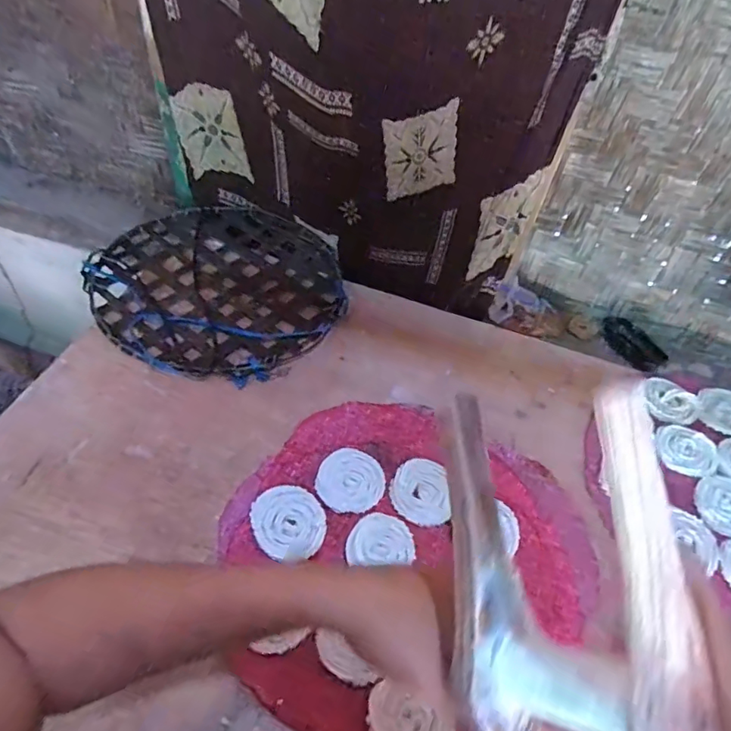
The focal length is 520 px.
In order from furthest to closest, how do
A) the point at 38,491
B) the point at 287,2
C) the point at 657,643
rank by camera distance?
the point at 287,2 > the point at 38,491 > the point at 657,643

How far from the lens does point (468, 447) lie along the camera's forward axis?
0.903 feet

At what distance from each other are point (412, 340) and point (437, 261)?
14.6 centimetres

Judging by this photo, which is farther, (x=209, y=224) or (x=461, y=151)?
(x=209, y=224)

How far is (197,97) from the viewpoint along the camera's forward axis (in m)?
0.758

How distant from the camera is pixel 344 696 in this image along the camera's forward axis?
0.466 meters

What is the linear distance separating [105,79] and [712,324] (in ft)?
3.906

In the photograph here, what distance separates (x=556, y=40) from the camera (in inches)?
21.83

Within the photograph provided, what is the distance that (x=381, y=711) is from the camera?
0.460 metres

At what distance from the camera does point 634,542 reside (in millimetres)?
206

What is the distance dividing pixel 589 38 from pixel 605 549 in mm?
563

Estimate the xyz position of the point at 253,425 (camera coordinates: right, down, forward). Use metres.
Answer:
(-0.141, 0.076, 0.653)

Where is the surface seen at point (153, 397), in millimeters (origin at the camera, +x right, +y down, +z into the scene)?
(-262, 40, 641)

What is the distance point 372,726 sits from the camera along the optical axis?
0.454 metres

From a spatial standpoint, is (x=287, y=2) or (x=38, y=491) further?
(x=287, y=2)

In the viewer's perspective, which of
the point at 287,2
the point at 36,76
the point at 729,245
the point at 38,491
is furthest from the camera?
the point at 36,76

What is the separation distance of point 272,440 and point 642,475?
1.651ft

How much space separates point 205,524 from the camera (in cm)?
57.7

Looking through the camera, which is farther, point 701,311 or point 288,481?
point 701,311

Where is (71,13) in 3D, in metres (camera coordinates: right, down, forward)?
(-0.503, -0.601, 0.884)

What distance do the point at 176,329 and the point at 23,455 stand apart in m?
0.242

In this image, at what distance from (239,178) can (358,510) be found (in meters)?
0.589

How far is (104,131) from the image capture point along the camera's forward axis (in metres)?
1.041
